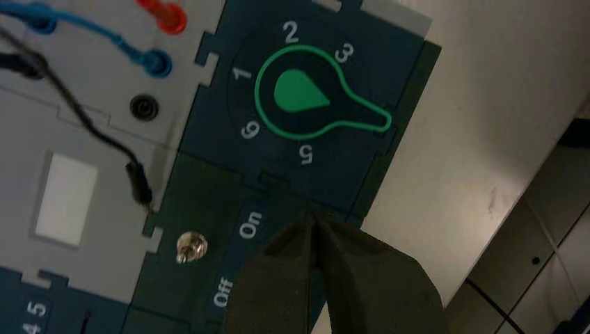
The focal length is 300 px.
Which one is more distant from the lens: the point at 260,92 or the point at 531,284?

point at 531,284

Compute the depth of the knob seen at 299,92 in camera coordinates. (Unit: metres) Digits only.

0.135

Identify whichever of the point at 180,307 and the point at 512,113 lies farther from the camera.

point at 512,113

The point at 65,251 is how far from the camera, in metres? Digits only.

0.171

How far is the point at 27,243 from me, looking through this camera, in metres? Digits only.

0.168

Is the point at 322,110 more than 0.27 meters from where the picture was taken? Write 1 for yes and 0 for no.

0

